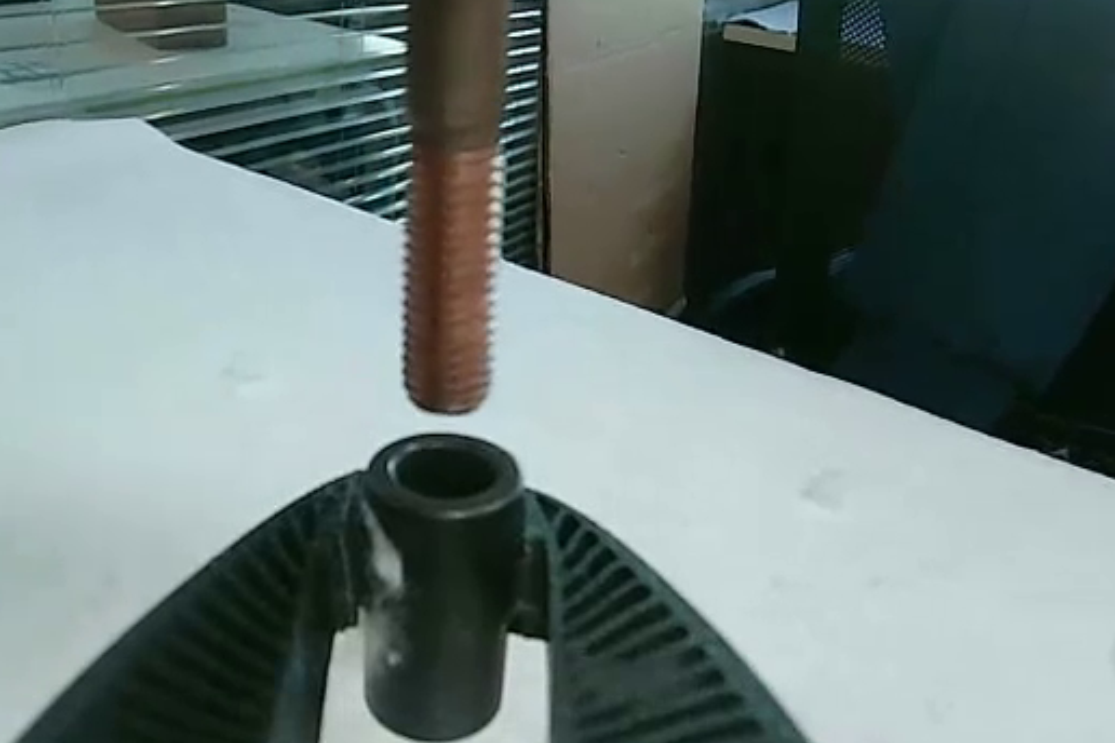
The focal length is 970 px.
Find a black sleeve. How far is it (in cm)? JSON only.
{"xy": [444, 575], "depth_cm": 11.9}
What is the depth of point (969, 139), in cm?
43.1
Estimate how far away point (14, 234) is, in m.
0.527
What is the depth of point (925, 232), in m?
0.451
